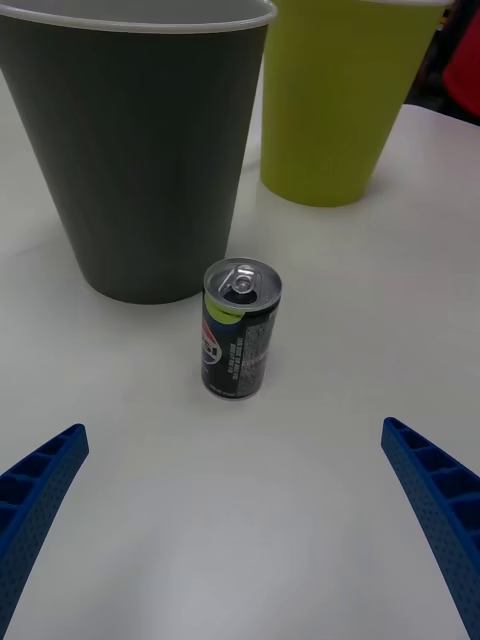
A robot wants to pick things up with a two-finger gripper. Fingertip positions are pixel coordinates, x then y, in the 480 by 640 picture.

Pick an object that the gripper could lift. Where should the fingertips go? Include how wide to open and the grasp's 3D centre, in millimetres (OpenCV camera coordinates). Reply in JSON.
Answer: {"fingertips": [[186, 310], [290, 321]], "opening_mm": 74, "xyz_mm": [0, -4, 278]}

